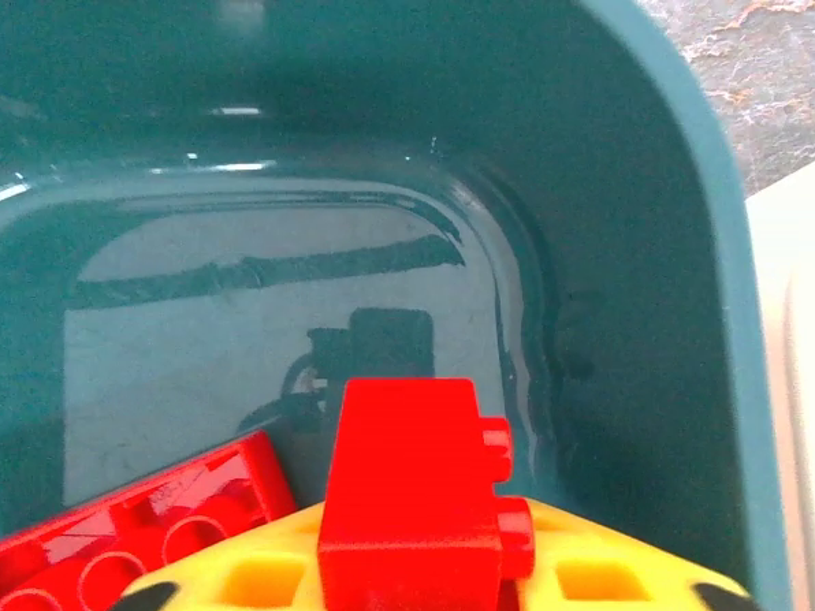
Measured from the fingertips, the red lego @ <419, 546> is 3.5 centimetres away.
